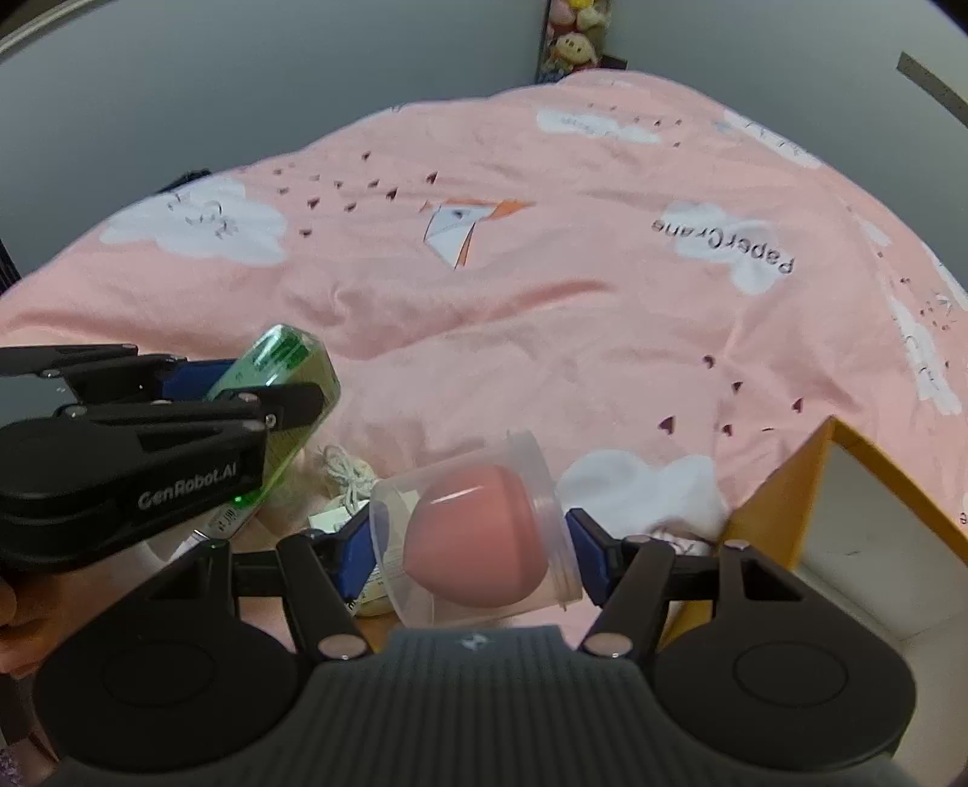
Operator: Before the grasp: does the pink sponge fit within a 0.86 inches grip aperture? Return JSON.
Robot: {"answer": false}
